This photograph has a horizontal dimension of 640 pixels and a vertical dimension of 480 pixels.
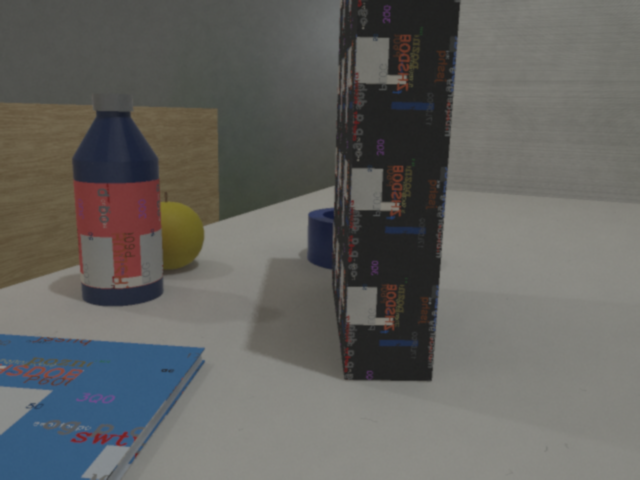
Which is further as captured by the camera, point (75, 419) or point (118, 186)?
point (118, 186)

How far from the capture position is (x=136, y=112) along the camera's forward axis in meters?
1.115

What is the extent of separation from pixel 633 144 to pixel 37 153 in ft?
3.459

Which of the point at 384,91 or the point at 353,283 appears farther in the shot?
the point at 353,283

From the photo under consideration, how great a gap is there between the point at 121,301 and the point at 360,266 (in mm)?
225

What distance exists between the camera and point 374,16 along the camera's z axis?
0.284 metres

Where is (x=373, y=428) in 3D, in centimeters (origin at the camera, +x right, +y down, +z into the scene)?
(2.7, 9.5, 28.0)

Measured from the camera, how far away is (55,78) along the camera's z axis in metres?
3.267

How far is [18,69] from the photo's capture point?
129.78 inches

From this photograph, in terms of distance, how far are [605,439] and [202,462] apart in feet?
0.643

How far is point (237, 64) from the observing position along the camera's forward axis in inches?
120.35

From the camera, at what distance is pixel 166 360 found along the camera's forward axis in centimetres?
32.9

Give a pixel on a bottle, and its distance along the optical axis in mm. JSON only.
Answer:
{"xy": [117, 208], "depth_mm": 426}

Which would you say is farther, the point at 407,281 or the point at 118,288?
the point at 118,288

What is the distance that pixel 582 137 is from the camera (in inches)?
42.06

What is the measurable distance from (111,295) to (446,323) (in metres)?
0.263

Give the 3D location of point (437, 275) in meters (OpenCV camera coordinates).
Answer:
(0.067, 0.020, 0.316)

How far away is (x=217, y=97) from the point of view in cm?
311.7
